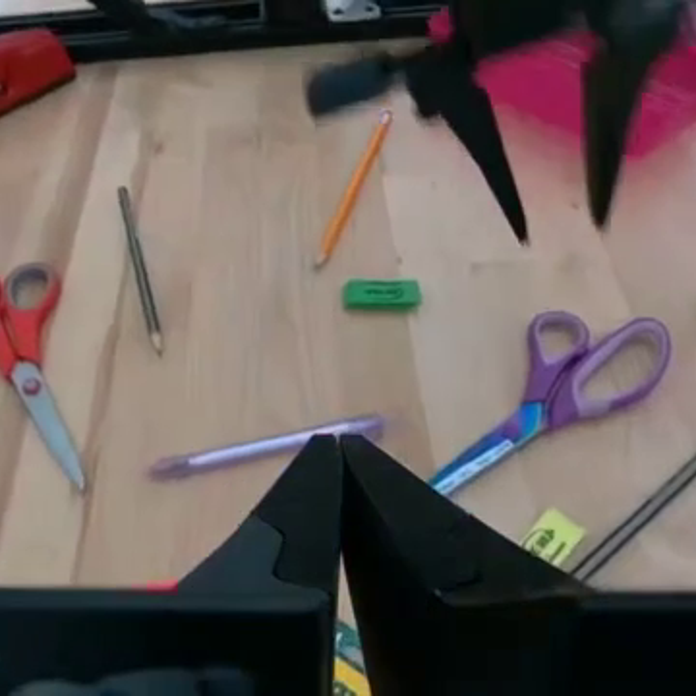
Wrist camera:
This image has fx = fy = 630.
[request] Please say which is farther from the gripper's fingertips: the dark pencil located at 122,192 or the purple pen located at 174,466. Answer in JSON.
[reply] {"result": "dark pencil"}
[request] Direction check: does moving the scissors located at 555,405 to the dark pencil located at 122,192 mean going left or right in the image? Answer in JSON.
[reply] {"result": "left"}
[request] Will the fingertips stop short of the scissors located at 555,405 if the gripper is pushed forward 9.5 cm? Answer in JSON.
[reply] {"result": true}
